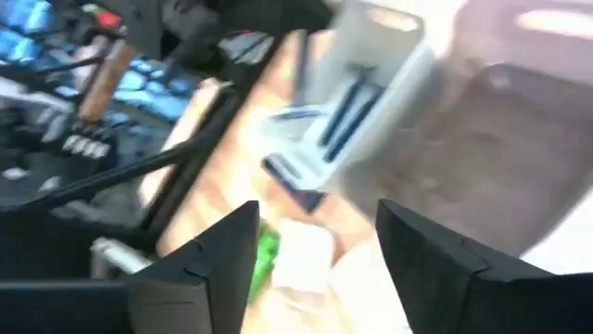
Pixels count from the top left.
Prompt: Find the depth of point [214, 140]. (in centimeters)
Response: 55.0 cm.

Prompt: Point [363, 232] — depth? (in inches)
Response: 12.8 in.

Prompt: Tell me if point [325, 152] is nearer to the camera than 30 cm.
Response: No.

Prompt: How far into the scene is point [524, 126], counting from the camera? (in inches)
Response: 10.1 in.

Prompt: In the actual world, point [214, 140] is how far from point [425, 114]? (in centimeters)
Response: 37.1 cm.

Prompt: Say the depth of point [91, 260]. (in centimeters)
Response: 53.3 cm.

